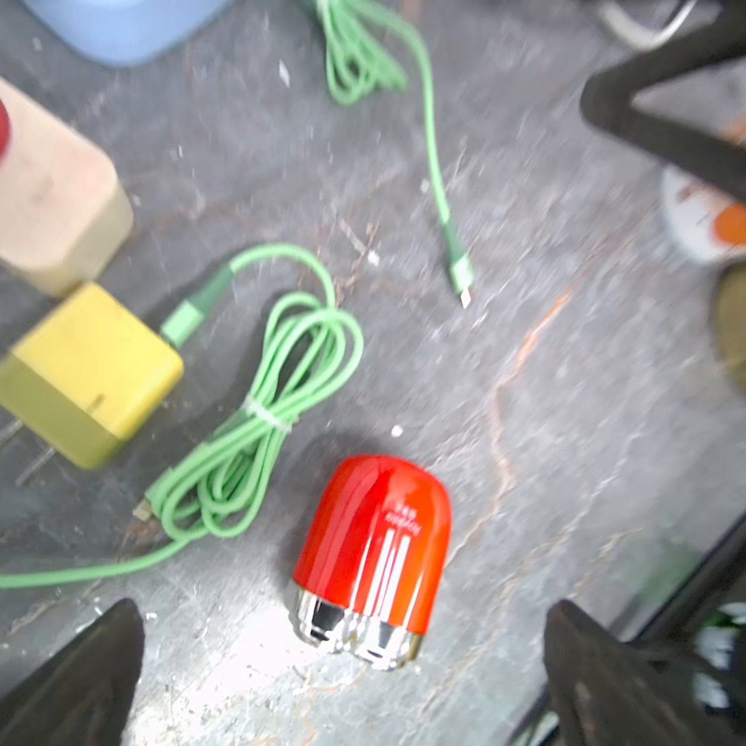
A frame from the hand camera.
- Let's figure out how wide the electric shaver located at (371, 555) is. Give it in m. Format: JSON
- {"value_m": 0.054}
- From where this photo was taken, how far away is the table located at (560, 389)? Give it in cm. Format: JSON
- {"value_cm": 22.7}
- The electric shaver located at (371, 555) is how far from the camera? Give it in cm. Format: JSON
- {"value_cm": 15.2}
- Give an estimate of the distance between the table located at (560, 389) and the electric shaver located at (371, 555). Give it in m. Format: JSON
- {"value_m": 0.142}
